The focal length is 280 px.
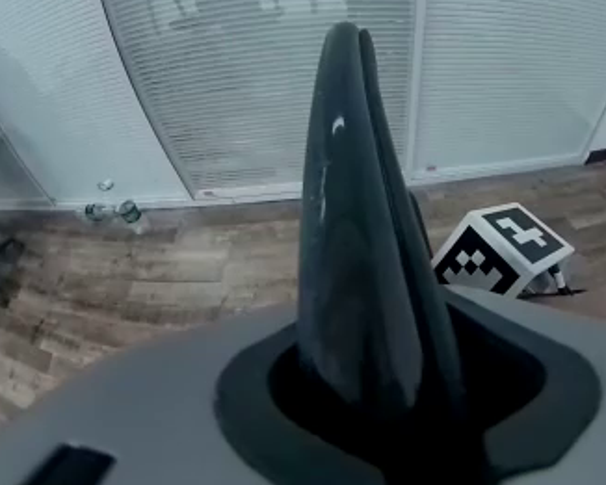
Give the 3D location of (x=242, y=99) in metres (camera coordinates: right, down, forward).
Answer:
(-0.260, -0.528, 1.027)

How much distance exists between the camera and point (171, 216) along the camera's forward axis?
155.2 centimetres

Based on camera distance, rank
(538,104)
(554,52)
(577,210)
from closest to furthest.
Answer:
(554,52)
(538,104)
(577,210)

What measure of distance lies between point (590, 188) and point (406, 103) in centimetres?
124.1

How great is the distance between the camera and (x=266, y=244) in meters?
1.361

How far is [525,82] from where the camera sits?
0.790m

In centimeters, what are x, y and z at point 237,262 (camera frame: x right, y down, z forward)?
(-29.0, 9.3, 133.6)

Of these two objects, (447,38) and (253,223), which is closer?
(447,38)

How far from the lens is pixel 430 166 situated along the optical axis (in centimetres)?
124.2

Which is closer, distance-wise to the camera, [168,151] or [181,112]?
[181,112]

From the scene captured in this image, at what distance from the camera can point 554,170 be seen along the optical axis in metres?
1.152

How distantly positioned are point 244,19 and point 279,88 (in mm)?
281

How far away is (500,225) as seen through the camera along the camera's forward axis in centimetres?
16.0

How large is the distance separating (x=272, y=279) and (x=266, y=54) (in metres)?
0.879

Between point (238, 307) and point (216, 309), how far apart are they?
0.096 metres

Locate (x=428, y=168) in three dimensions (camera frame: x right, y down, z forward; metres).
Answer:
(0.606, -0.349, 1.254)

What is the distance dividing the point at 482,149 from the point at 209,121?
126.9 cm

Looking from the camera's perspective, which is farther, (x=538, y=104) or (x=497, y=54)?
(x=538, y=104)

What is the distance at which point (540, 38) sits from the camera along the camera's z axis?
61.6cm

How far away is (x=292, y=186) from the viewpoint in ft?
4.664

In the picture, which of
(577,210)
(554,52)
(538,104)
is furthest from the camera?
(577,210)

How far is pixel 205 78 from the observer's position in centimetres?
95.9

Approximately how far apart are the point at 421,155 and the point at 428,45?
541 millimetres
